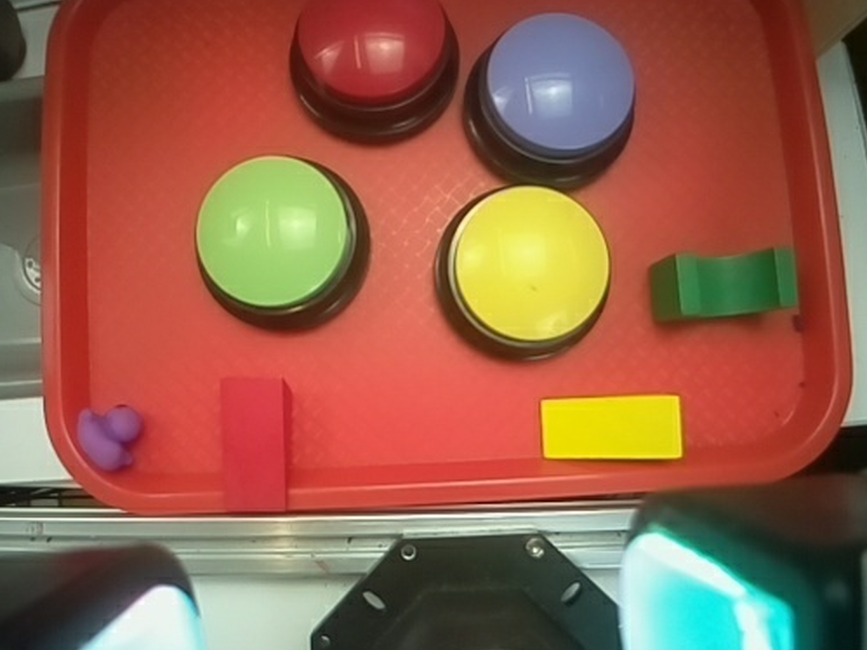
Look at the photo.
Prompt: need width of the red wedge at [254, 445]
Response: 3.1 cm

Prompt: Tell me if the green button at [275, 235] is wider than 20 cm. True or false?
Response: false

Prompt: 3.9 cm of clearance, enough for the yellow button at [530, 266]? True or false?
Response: false

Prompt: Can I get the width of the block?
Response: 3.0 cm

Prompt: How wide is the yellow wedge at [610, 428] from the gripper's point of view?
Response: 3.1 cm

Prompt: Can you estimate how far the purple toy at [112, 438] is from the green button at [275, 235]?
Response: 13.3 cm

